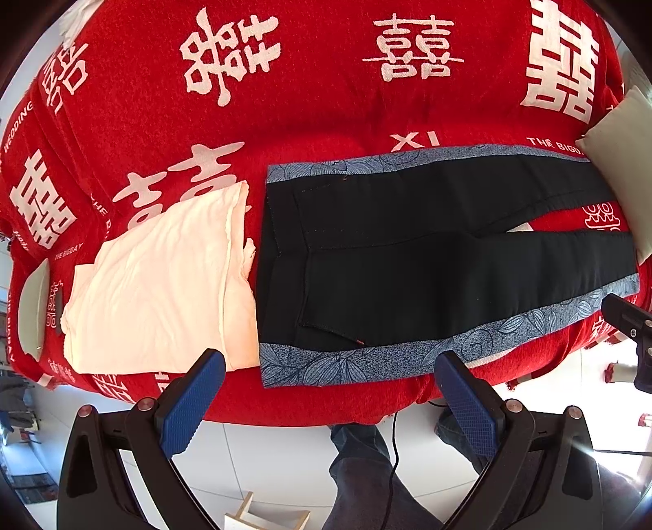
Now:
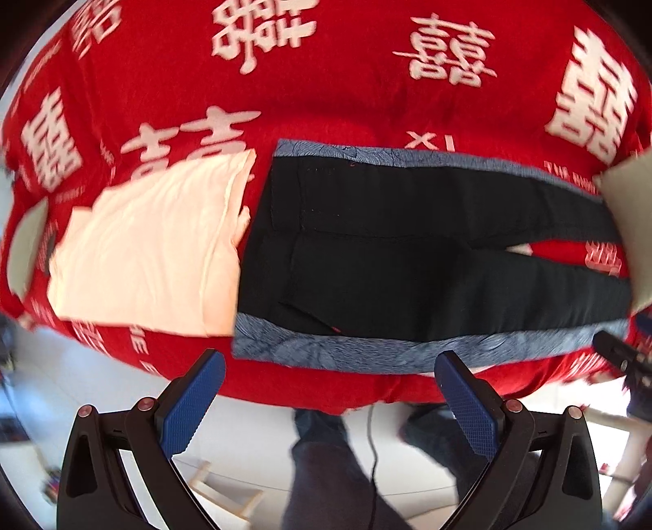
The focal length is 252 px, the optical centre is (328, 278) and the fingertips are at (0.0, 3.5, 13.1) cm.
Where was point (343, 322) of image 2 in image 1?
[366, 334]
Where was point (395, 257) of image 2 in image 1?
[403, 261]
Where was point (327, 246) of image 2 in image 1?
[336, 262]
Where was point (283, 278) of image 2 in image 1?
[299, 302]
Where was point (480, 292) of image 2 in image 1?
[491, 279]
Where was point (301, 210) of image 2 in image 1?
[303, 232]
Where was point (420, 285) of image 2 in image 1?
[432, 284]
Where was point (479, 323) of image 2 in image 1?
[495, 309]
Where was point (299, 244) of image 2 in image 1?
[309, 265]
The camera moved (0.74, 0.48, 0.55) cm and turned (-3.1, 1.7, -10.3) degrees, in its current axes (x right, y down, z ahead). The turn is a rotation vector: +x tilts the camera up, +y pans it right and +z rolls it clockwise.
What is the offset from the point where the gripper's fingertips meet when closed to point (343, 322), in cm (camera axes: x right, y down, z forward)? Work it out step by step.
Match in image 1: (366, 334)
Lens distortion: small
Without the rotation = (366, 334) rotated by (3.1, -1.7, 10.3) degrees = (349, 325)
Parallax in x = 349 - 343 = 6 px, too small to triangulate
Depth by eye: about 30.2 cm
Right of the camera: about 1.9 cm
Down from the camera: about 5.4 cm
From the fingertips = (right, down, depth) - fingertips = (1.9, 5.4, 30.2) - (0.0, 3.5, 13.1) = (1.9, 1.9, 17.1) cm
Would the fingertips close on that exact spot? no
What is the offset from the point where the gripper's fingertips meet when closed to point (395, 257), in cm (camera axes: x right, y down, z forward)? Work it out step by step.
Match in image 1: (403, 261)
Lens distortion: small
Without the rotation = (403, 261) rotated by (3.1, -1.7, 10.3) degrees = (398, 261)
Parallax in y = 261 - 257 = 4 px, too small to triangulate
Depth by eye: about 31.8 cm
Right of the camera: about 8.6 cm
Down from the camera: about -2.7 cm
From the fingertips = (right, down, depth) - fingertips = (8.6, -2.7, 31.8) - (0.0, 3.5, 13.1) = (8.6, -6.2, 18.7) cm
Would the fingertips close on that exact spot? no
